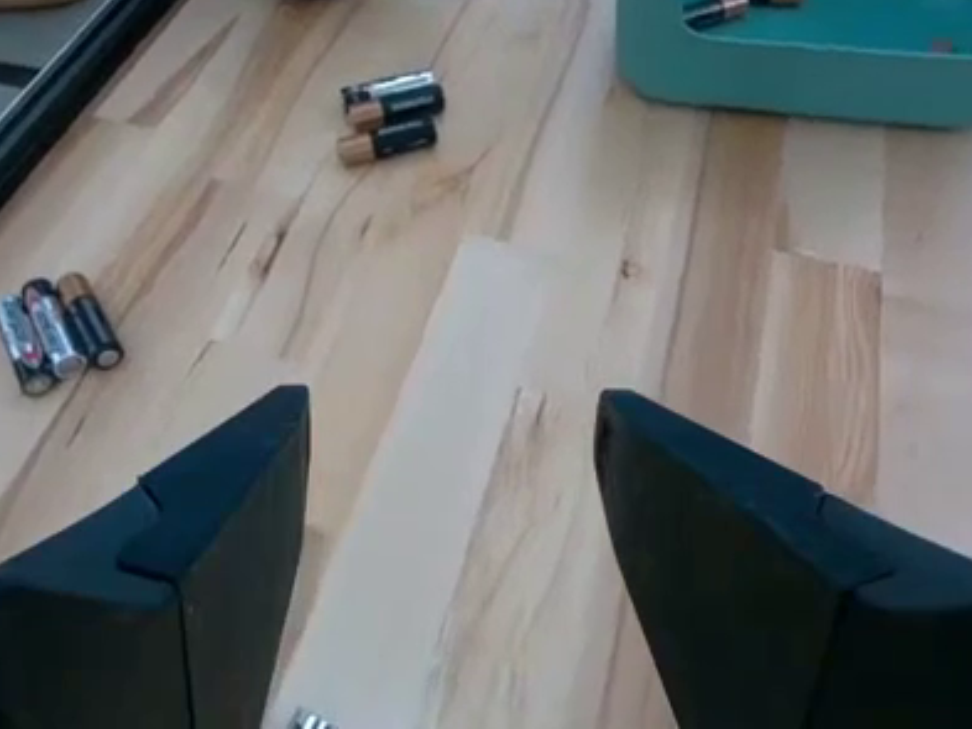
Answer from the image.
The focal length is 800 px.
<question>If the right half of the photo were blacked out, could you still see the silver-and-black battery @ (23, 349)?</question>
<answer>Yes.</answer>
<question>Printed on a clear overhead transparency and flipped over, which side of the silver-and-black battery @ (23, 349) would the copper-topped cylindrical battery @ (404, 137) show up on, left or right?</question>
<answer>Left.</answer>
